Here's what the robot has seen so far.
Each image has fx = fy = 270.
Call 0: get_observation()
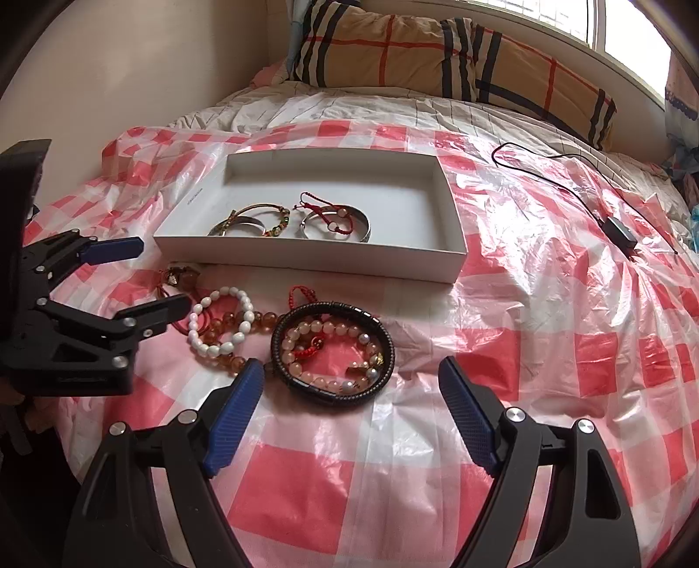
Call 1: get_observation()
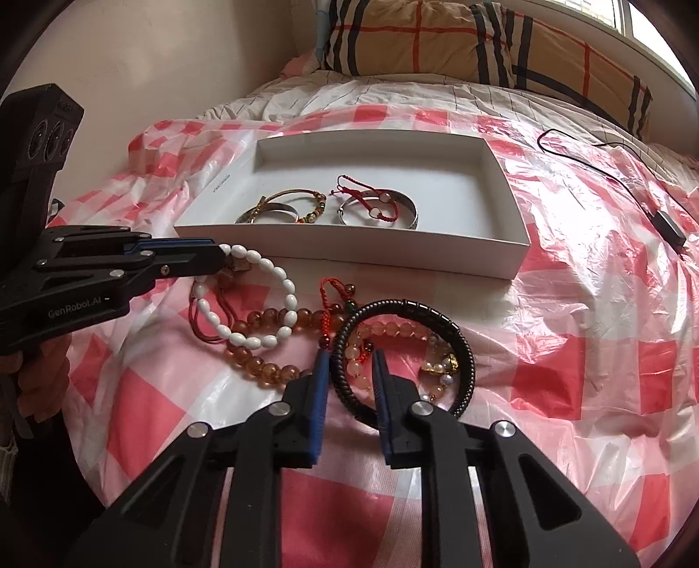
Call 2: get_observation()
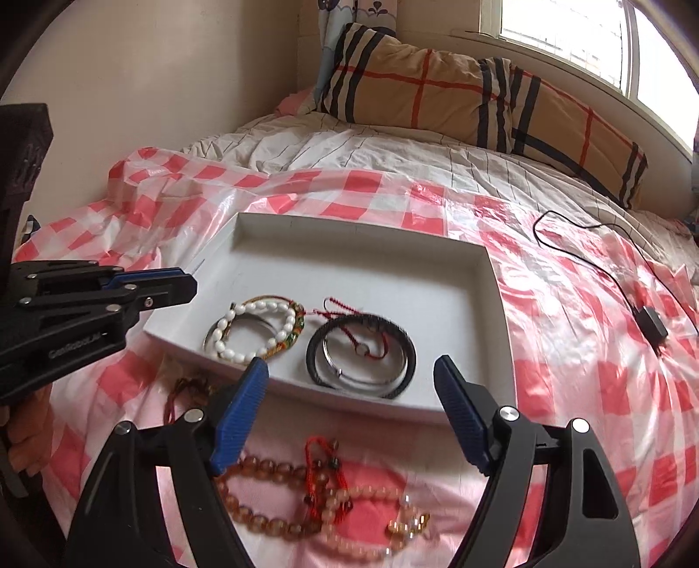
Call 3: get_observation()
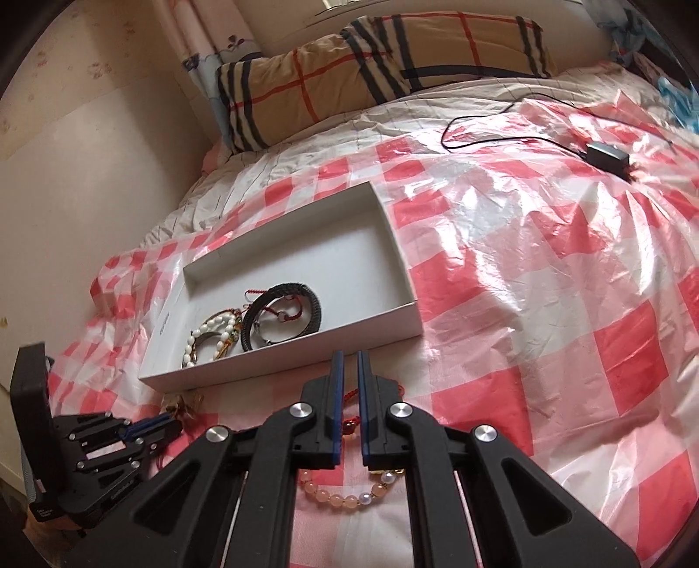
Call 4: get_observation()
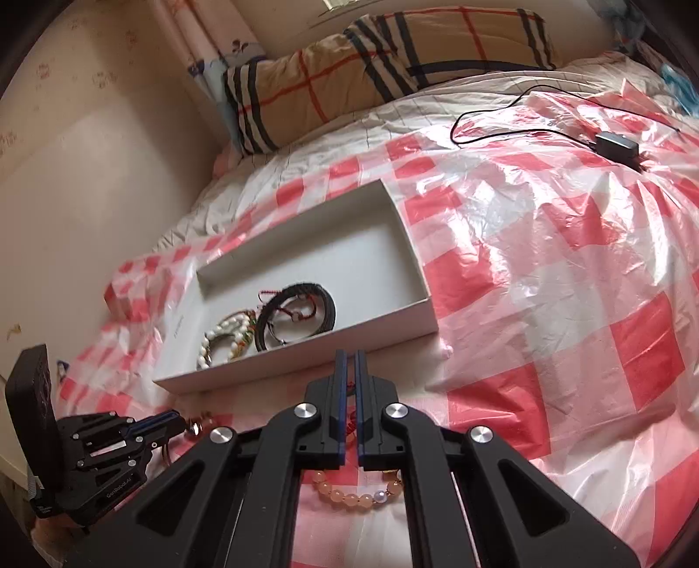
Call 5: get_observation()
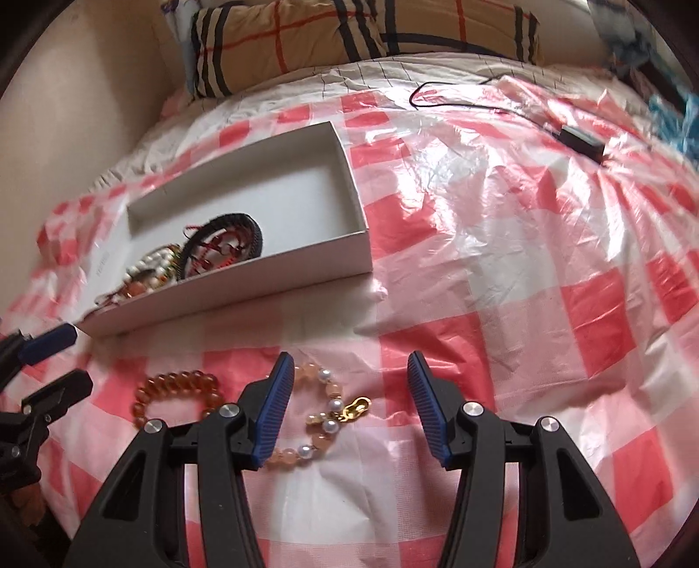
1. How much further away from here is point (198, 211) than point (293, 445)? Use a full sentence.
The extra depth of point (198, 211) over point (293, 445) is 0.135 m.
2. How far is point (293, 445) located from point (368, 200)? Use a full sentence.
Measured point to point, point (293, 445) and point (368, 200) are 0.176 m apart.
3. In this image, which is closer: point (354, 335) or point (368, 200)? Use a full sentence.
Checking point (354, 335) against point (368, 200), the one with less depth is point (354, 335).
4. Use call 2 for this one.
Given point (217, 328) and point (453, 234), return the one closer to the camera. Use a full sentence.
Between point (217, 328) and point (453, 234), the one that comes first in depth is point (217, 328).
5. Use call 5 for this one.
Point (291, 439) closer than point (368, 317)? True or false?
True.
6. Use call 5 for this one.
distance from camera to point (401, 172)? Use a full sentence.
Point (401, 172) is at a depth of 0.209 m.
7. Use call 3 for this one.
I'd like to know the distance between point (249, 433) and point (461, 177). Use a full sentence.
The straight-line distance between point (249, 433) and point (461, 177) is 0.300 m.
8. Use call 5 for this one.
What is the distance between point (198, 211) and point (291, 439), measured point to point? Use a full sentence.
Point (291, 439) lies at a distance from point (198, 211) of about 0.247 m.
